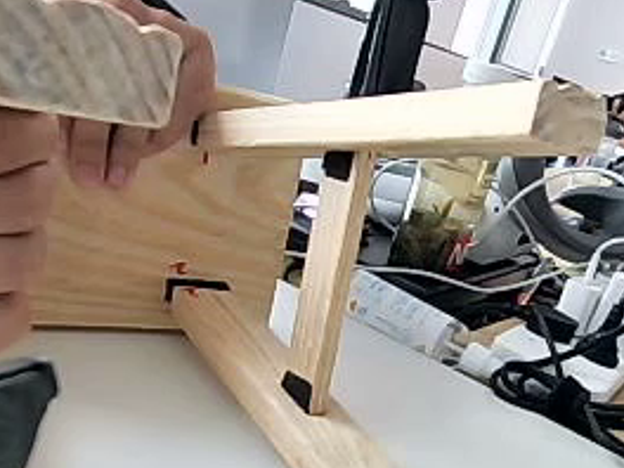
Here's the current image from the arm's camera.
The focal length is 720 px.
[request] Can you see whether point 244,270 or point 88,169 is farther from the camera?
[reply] point 244,270
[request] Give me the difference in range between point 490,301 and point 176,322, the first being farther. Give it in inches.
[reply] 7.3 inches
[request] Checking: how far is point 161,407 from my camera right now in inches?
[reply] 13.8 inches
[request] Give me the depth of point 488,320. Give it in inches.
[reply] 24.0 inches
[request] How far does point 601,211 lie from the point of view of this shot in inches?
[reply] 25.6 inches
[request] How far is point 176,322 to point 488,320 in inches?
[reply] 11.7 inches
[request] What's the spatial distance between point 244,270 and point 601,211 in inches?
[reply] 14.9 inches
